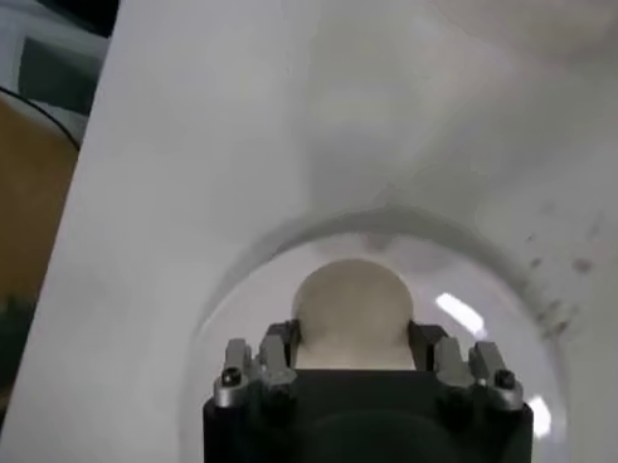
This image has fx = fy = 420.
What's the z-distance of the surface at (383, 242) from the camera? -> 33.0 centimetres
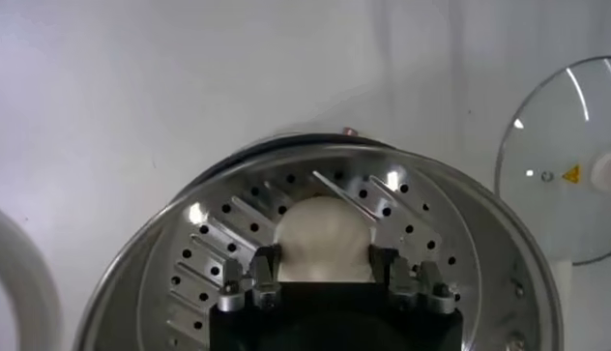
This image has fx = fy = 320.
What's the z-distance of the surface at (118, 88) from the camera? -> 34.9 centimetres
